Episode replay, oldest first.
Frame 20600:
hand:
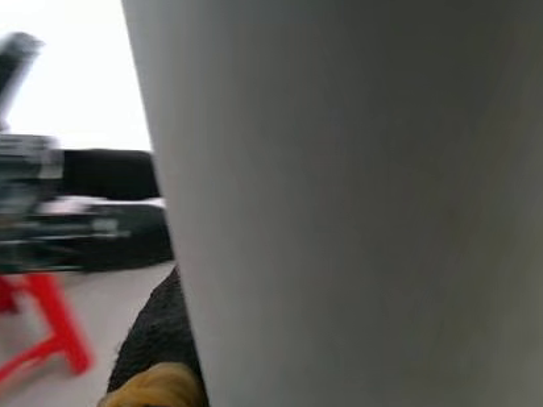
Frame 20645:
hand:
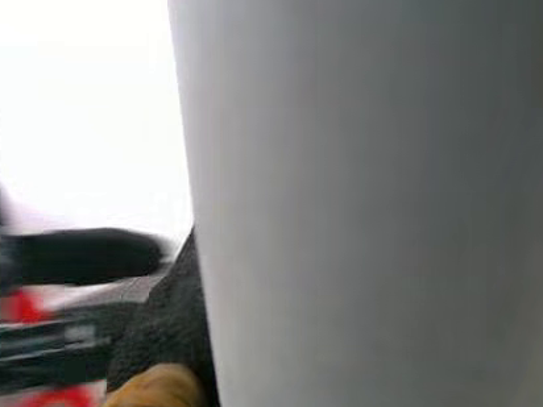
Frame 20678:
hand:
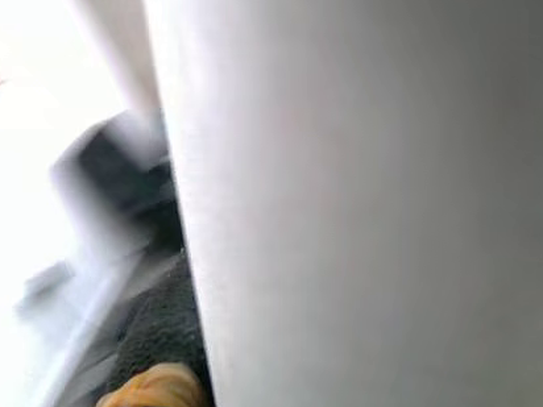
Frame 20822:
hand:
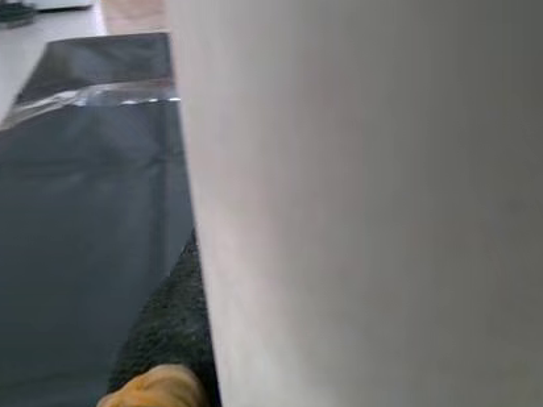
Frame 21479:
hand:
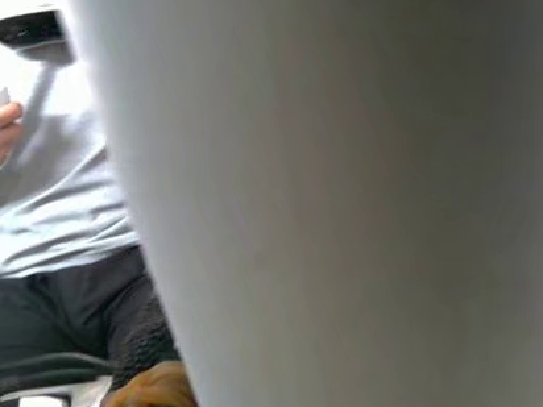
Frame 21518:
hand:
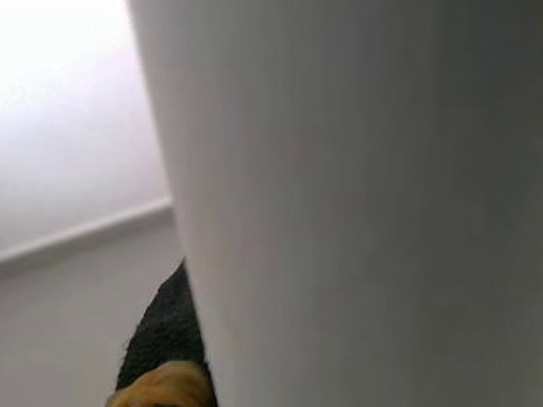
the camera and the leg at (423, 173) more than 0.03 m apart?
yes

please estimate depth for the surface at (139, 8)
0.058 m

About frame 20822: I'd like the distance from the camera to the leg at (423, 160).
0.045 m

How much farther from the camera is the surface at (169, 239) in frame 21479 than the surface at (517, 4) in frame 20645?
0.026 m

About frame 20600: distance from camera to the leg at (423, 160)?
0.046 m

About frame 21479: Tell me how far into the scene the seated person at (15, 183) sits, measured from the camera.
0.958 m

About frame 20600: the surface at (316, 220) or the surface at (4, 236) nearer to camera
the surface at (316, 220)

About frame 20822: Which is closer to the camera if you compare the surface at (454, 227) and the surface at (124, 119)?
the surface at (454, 227)

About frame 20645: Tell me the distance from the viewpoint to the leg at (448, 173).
0.045 m

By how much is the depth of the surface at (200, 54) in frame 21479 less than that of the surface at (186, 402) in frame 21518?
0.022 m

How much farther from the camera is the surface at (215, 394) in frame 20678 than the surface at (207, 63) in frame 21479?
0.021 m

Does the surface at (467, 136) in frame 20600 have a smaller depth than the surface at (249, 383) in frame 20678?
yes

